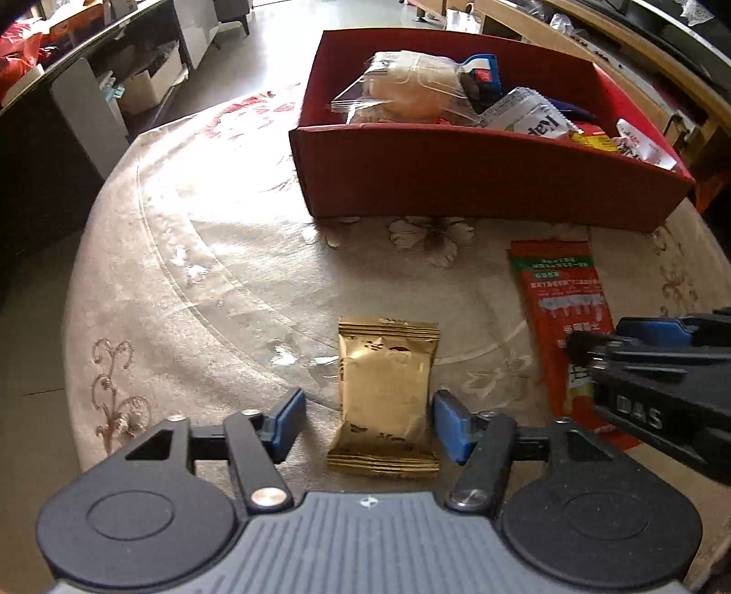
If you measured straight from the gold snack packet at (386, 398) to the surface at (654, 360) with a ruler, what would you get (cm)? 10.6
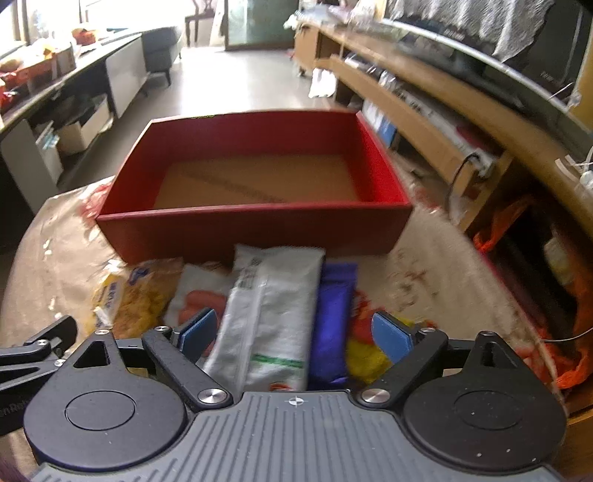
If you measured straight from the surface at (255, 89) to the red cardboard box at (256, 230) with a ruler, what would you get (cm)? 132.4
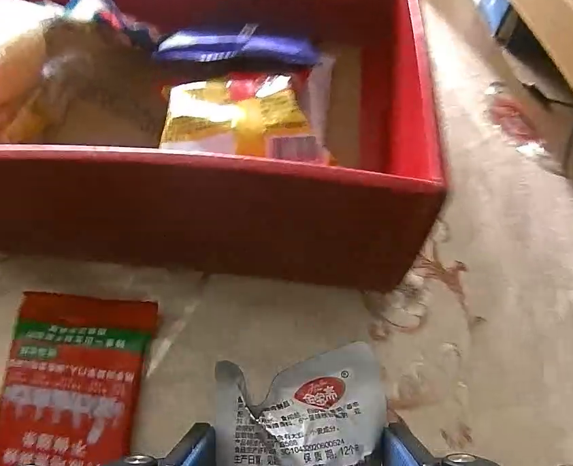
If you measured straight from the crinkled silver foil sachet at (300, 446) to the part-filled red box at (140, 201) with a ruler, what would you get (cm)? 9.5
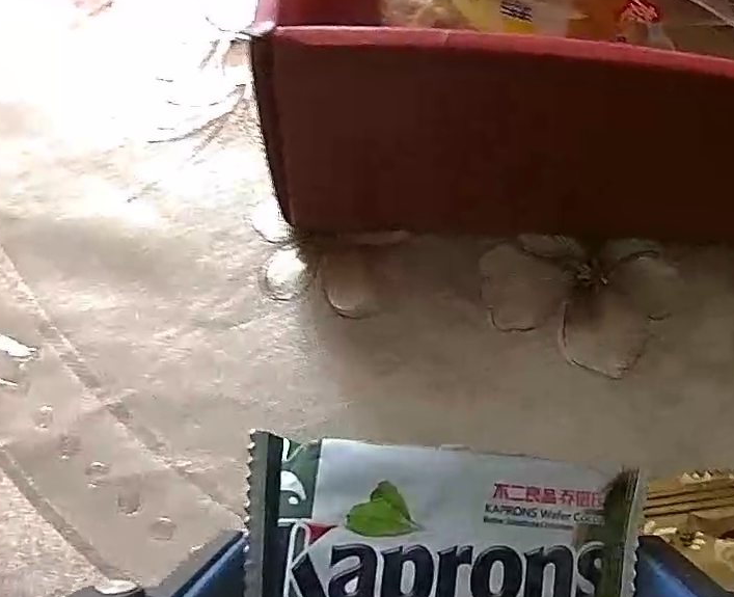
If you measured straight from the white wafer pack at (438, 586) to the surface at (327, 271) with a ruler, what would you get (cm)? 8.4
